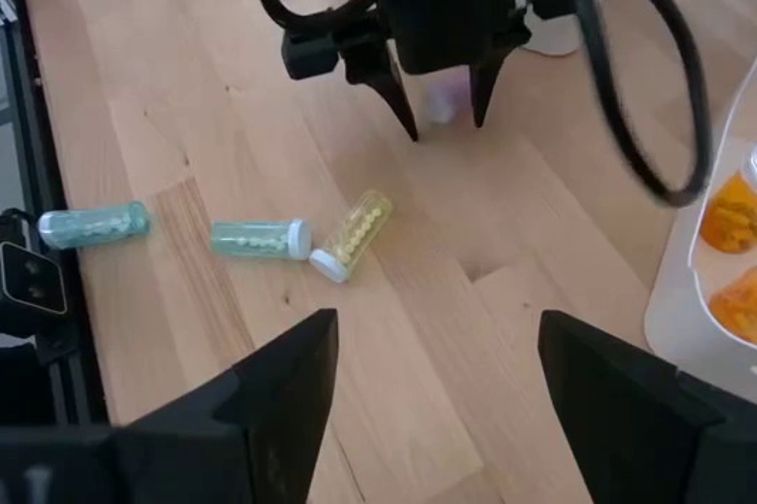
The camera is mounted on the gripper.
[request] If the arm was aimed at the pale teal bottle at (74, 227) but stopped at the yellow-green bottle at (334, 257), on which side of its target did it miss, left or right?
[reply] right
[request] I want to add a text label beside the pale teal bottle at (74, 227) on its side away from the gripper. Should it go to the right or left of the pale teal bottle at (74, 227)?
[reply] left
